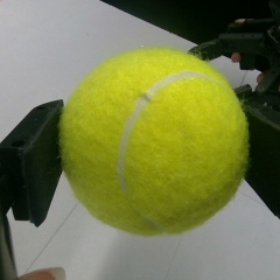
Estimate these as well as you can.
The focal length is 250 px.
Can I get the width of the yellow tennis ball at pixel 154,140? Roughly is fine.
Answer:
68 millimeters
